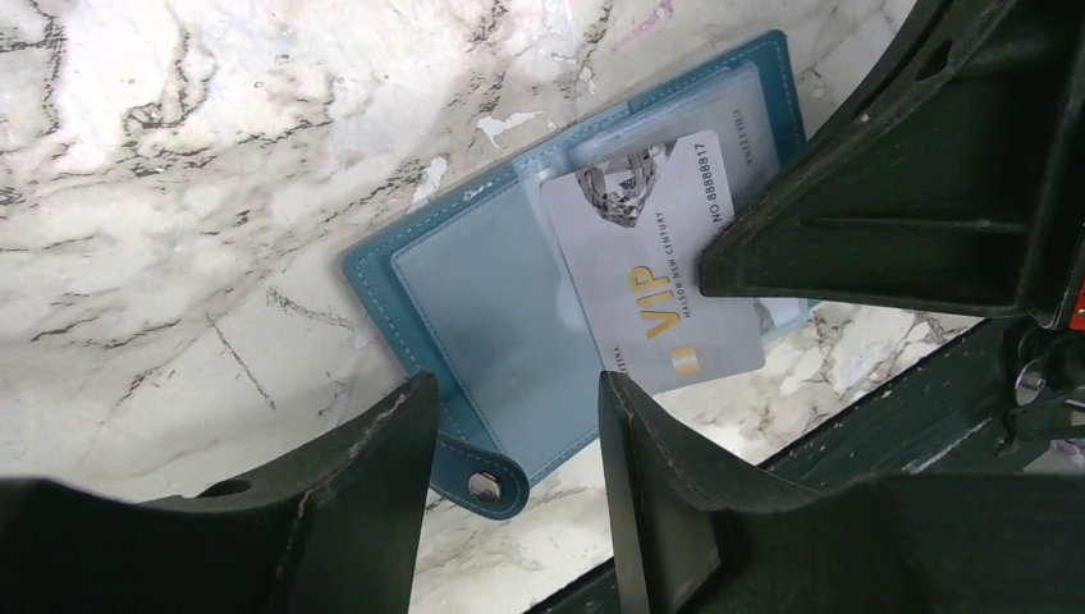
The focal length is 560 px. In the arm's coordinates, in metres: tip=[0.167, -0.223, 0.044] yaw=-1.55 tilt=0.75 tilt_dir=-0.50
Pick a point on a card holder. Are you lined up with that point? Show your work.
Card holder: at (457, 275)
Spot straight below the gripper: (482, 350)
Offset right in the image: about -0.007 m
Offset up in the image: about 0.025 m
Image right, in the arm's axes = (cos(yaw), sin(yaw)) = (cos(-1.55), sin(-1.55)) = (0.021, -1.000)
Image up, in the arm's axes = (-sin(yaw), cos(yaw)) = (1.000, 0.021)
Move = offset right * image right + offset up * image up = -0.007 * (0.021, -1.000) + 0.025 * (1.000, 0.021) = (0.025, 0.008) m
Goal = tip + move = (0.167, -0.223) + (0.025, 0.008) = (0.192, -0.215) m
Length of the move = sqrt(0.025^2 + 0.008^2) = 0.026 m
Lined up (within 0.02 m)? 0.026 >= 0.02, so no
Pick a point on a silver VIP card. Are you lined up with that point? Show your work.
Silver VIP card: at (642, 207)
Spot straight below the gripper: (482, 350)
Offset right in the image: about 0.050 m
Offset up in the image: about 0.045 m
Image right, in the arm's axes = (cos(yaw), sin(yaw)) = (cos(-1.55), sin(-1.55)) = (0.021, -1.000)
Image up, in the arm's axes = (-sin(yaw), cos(yaw)) = (1.000, 0.021)
Move = offset right * image right + offset up * image up = 0.050 * (0.021, -1.000) + 0.045 * (1.000, 0.021) = (0.046, -0.049) m
Goal = tip + move = (0.167, -0.223) + (0.046, -0.049) = (0.213, -0.272) m
Length of the move = sqrt(0.046^2 + (-0.049)^2) = 0.067 m
Lined up (within 0.02 m)? 0.067 >= 0.02, so no
